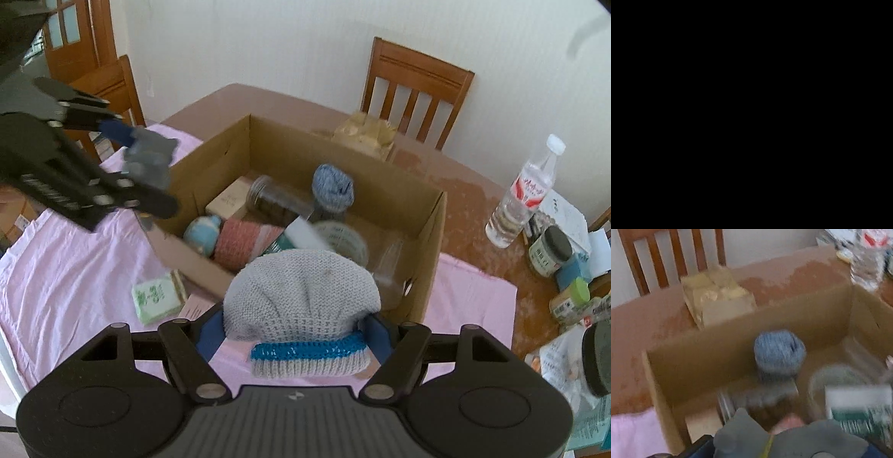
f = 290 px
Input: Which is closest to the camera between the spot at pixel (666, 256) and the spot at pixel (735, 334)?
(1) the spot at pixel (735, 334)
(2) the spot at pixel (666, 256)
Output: (1) the spot at pixel (735, 334)
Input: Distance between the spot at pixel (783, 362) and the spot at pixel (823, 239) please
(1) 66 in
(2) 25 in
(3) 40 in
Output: (3) 40 in
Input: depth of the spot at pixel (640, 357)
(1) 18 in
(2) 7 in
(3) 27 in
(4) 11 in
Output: (1) 18 in
